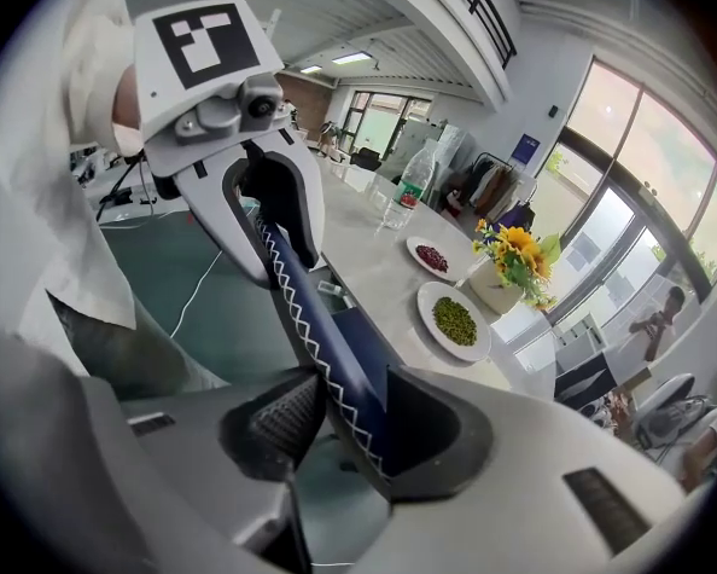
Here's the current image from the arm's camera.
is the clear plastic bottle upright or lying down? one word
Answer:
Upright
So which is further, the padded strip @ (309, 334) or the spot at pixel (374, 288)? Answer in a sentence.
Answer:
It's the spot at pixel (374, 288).
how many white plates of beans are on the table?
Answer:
Two plates
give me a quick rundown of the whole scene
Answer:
Two grippers are holding a dark blue item with white zigzag stitching in a bright indoor space with tall windows. Next to them is a long white table with a clear bottle, beans on plates and a pot of yellow flowers. A person in a white top is close by on the left, and someone else is in the background on the right.
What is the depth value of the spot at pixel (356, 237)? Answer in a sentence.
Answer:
It's 35.8 cm away.
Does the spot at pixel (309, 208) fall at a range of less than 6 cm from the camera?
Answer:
no
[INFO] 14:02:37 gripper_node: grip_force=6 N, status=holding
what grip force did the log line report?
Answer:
6 N
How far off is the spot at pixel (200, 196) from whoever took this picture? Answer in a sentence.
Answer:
It's 8.1 cm away.
